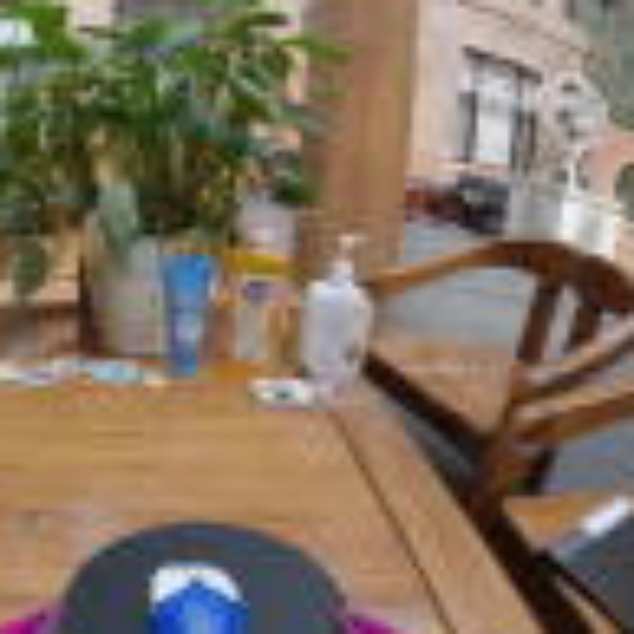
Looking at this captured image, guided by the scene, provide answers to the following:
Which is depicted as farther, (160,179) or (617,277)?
(617,277)

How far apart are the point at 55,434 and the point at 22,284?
1.768 ft

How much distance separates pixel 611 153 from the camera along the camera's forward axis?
24.152 feet

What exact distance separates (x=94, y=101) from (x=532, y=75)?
774.5 cm

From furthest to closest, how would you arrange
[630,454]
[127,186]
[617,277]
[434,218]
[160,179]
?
[434,218] > [630,454] > [617,277] > [160,179] > [127,186]

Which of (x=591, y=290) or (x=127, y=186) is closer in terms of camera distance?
(x=127, y=186)

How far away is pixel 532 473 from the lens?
5.155 ft

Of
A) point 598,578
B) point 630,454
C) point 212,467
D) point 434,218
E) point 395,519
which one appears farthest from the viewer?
point 434,218

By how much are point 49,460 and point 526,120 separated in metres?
8.15

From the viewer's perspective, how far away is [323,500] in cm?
53.2

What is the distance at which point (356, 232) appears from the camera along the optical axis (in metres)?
1.87

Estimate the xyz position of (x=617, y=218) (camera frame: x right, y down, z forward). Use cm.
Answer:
(310.8, -109.8, 517.1)

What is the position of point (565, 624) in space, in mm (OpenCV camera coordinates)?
(363, 389, 644)

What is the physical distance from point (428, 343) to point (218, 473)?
1.09 meters

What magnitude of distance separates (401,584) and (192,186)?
3.006 ft

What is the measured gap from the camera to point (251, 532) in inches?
18.11

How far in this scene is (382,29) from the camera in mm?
1689

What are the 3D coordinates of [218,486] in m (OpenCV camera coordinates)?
(-0.091, 0.162, 0.525)

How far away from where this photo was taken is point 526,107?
7294 mm

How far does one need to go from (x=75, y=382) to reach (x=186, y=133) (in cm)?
52.0

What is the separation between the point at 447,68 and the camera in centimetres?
683.5

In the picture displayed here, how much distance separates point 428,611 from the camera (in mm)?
405

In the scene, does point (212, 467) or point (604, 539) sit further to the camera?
point (604, 539)
